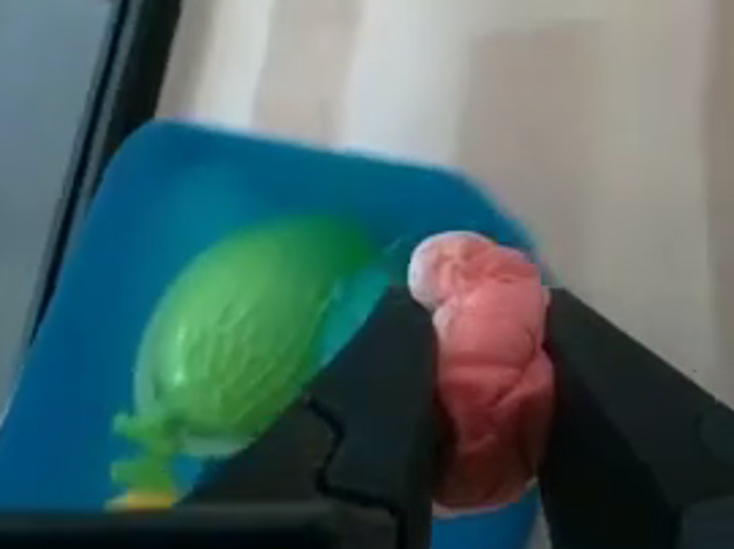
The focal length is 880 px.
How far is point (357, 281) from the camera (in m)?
0.21
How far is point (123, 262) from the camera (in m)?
0.24
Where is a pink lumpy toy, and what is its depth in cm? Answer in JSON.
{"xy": [485, 370], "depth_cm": 9.1}
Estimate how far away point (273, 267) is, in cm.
23.2
